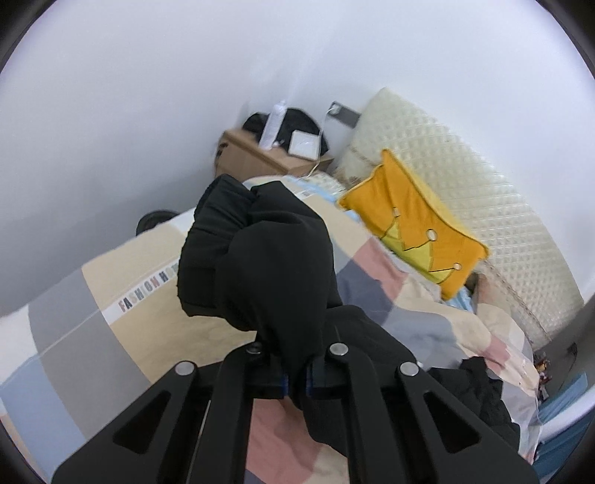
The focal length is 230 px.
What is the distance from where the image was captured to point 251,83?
83.2 cm

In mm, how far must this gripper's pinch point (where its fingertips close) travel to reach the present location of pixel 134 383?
298

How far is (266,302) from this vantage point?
87mm

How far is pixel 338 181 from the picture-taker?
41.94 inches

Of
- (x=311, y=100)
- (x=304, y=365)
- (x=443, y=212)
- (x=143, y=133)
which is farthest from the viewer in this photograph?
(x=311, y=100)

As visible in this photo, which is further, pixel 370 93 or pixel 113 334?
pixel 370 93

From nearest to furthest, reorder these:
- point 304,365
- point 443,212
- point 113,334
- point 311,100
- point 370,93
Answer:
point 304,365 < point 113,334 < point 443,212 < point 370,93 < point 311,100

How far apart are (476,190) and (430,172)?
23.0 centimetres

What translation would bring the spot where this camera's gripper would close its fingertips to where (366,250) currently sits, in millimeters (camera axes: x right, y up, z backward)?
(214, 21, -531)

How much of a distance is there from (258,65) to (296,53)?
260 millimetres

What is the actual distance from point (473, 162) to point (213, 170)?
3.940 ft

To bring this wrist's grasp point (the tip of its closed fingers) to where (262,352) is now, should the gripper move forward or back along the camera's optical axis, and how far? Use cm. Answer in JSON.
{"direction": "back", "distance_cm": 5.3}

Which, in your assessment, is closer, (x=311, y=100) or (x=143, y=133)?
(x=143, y=133)

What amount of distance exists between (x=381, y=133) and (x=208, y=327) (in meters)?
0.954

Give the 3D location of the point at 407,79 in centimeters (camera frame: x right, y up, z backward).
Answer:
(52.0, 77.1, -75.5)

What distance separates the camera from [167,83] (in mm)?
540

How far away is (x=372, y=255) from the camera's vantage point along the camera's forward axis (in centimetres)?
65.2

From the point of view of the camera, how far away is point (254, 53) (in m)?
0.703

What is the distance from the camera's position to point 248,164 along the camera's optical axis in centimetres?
89.6

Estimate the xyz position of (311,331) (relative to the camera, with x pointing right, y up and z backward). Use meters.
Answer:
(0.006, -0.033, -0.084)

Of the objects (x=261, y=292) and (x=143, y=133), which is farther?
(x=143, y=133)

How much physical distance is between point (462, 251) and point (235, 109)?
3.727 feet

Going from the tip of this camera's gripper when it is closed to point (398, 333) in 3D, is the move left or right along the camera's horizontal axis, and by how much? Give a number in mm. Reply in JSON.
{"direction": "right", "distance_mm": 230}

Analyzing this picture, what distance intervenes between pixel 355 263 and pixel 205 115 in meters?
0.802

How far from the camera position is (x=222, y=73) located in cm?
68.2

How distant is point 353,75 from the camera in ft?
2.877

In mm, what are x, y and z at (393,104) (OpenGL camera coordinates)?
(423, 605, -782)
